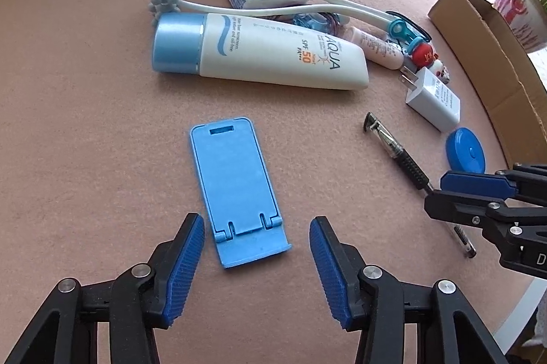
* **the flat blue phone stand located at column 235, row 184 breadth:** 3.6 cm.
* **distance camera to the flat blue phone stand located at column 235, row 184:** 13.4 cm.
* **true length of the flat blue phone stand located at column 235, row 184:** 7.7 cm.
